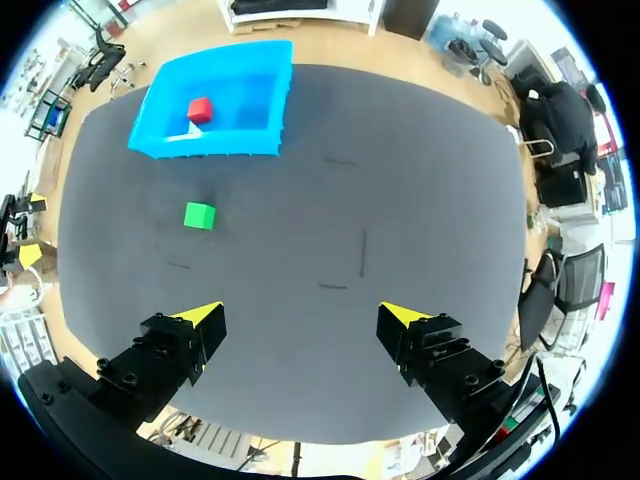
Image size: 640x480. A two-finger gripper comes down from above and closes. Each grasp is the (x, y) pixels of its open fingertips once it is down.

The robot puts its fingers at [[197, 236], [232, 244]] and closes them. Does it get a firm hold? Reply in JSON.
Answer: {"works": false, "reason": "slips"}

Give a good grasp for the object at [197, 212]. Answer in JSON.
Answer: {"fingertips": [[183, 215], [226, 211]]}

